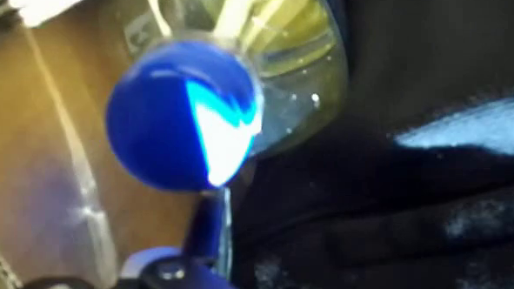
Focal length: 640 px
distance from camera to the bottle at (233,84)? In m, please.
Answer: Around 0.13 m.
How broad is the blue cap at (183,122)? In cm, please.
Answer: That'd be about 3 cm.
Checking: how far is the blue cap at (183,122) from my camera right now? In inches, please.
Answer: 5 in or so.
